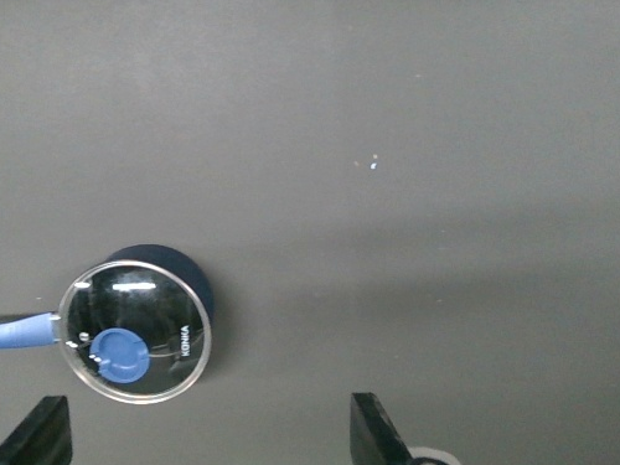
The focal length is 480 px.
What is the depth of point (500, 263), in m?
0.556
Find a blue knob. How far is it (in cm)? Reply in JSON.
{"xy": [120, 352], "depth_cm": 47.6}
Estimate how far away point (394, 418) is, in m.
0.620
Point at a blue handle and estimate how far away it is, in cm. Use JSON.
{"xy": [30, 331], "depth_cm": 54.6}
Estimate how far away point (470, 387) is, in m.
0.600
